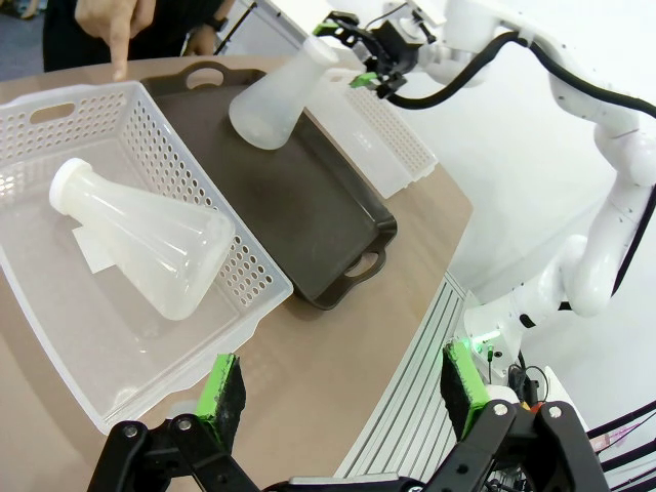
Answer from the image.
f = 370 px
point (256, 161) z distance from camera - 51.5 centimetres.
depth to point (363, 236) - 58.5 centimetres.
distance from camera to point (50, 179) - 29.7 centimetres.
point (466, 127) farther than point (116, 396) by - 126.4 centimetres.
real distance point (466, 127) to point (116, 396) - 163.5 centimetres.
